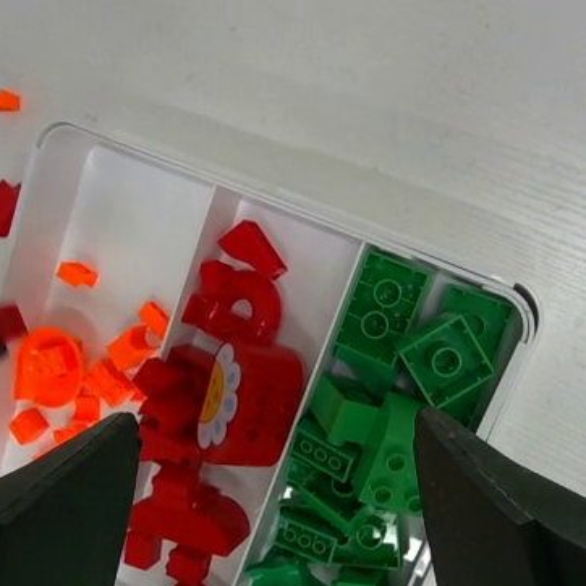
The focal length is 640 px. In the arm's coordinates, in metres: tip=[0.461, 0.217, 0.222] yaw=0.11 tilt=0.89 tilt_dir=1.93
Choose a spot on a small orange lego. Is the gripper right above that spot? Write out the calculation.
Small orange lego: at (73, 272)
Going straight down, the gripper lands at: (388, 374)
Error right in the picture ≈ -0.180 m
Error up in the picture ≈ 0.056 m
Picture right, in the arm's axes = (cos(yaw), sin(yaw)) = (cos(0.11), sin(0.11)) = (0.994, 0.110)
Picture up, in the arm's axes = (-sin(yaw), cos(yaw)) = (-0.110, 0.994)
Move = error right × picture right + error up × picture up = -0.180 × (0.994, 0.110) + 0.056 × (-0.110, 0.994) = (-0.185, 0.036) m
Goal = tip + move = (0.461, 0.217) + (-0.185, 0.036) = (0.276, 0.253) m
Length of the move = √((-0.185)² + 0.036²) = 0.188 m
Lined up (within 0.02 m)? 0.188 ≥ 0.02, so no
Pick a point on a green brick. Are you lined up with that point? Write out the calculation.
Green brick: at (343, 408)
Going straight down, the gripper lands at: (388, 374)
Error right in the picture ≈ -0.017 m
Error up in the picture ≈ -0.014 m
Picture right, in the arm's axes = (cos(yaw), sin(yaw)) = (cos(0.11), sin(0.11)) = (0.994, 0.110)
Picture up, in the arm's axes = (-sin(yaw), cos(yaw)) = (-0.110, 0.994)
Move = error right × picture right + error up × picture up = -0.017 × (0.994, 0.110) + (-0.014) × (-0.110, 0.994) = (-0.015, -0.016) m
Goal = tip + move = (0.461, 0.217) + (-0.015, -0.016) = (0.446, 0.201) m
Length of the move = √((-0.015)² + (-0.016)²) = 0.022 m
Lined up (within 0.02 m)? 0.022 ≥ 0.02, so no
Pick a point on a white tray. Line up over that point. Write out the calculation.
White tray: at (127, 211)
Going straight down, the gripper lands at: (388, 374)
Error right in the picture ≈ -0.151 m
Error up in the picture ≈ 0.091 m
Picture right, in the arm's axes = (cos(yaw), sin(yaw)) = (cos(0.11), sin(0.11)) = (0.994, 0.110)
Picture up, in the arm's axes = (-sin(yaw), cos(yaw)) = (-0.110, 0.994)
Move = error right × picture right + error up × picture up = -0.151 × (0.994, 0.110) + 0.091 × (-0.110, 0.994) = (-0.160, 0.074) m
Goal = tip + move = (0.461, 0.217) + (-0.160, 0.074) = (0.301, 0.291) m
Length of the move = √((-0.160)² + 0.074²) = 0.176 m
Lined up to begin with (within 0.02 m)? 0.176 ≥ 0.02, so no
